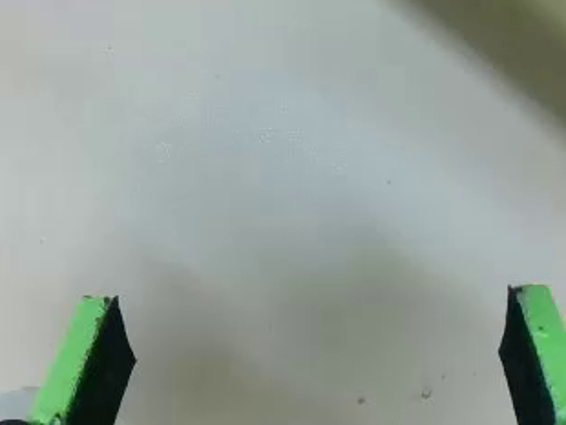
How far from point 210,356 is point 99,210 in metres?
0.067

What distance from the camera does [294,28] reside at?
23.5 cm

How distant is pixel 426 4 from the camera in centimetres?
23.8

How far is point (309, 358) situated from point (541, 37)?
0.504ft

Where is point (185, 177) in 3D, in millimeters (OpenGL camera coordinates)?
(-35, 12, -234)

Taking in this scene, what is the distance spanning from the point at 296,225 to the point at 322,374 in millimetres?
57

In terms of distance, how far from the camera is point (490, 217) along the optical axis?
0.243 m

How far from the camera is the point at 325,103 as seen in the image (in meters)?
0.237

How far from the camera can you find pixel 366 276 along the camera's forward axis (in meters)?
0.240

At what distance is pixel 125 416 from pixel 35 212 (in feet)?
0.271

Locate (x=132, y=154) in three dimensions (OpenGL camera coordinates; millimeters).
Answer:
(-54, 20, -233)

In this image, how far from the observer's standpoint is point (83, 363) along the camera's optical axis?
0.117 metres

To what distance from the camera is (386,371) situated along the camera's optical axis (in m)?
0.242

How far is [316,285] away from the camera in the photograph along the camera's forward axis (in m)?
0.239

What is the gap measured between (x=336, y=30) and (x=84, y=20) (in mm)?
94

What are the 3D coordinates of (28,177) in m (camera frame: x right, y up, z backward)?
(-0.094, 0.011, -0.230)

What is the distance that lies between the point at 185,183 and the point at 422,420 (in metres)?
0.127

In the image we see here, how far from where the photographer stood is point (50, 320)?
23.3 centimetres
